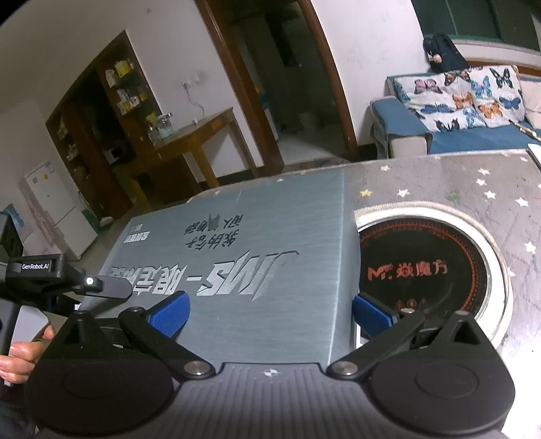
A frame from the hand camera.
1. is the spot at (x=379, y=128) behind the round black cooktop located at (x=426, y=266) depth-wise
Yes.
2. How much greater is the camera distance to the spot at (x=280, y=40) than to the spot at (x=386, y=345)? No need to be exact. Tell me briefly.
Approximately 2895 millimetres.
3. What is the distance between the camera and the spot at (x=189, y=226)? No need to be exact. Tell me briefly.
Around 186 millimetres.
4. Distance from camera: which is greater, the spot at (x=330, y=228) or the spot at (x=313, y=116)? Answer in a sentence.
The spot at (x=313, y=116), it's more distant.
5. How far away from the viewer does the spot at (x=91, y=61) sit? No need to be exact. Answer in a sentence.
The spot at (x=91, y=61) sits about 1863 millimetres away.
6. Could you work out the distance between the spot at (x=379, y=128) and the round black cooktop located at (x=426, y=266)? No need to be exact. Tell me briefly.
1329 millimetres or so.
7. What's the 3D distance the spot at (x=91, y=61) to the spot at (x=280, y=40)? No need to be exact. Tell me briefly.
2676 millimetres
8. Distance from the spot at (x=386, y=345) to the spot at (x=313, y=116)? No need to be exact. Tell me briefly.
Approximately 3748 millimetres.
